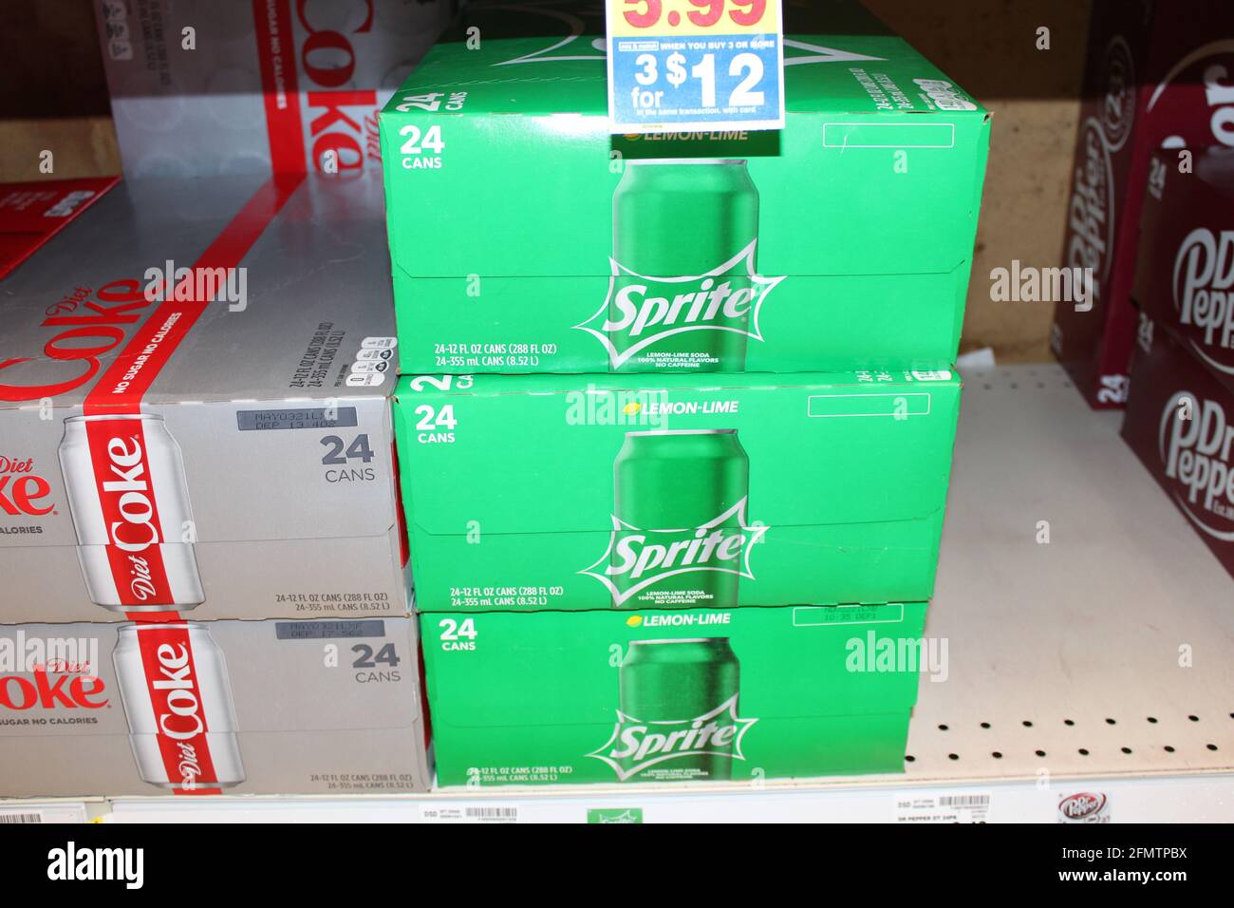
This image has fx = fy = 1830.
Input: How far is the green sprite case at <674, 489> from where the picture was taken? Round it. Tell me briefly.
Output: Somewhere near 36 in.
